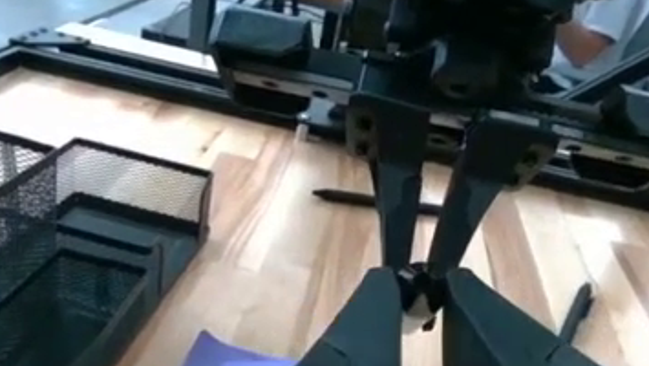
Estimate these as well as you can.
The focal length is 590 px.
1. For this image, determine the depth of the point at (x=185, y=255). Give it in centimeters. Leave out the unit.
42.5
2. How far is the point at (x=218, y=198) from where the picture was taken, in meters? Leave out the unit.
0.508
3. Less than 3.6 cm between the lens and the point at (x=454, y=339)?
no
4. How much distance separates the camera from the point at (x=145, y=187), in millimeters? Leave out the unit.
454
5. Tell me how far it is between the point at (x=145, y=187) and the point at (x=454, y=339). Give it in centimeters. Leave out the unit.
39.9
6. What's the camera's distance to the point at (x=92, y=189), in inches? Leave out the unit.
18.4
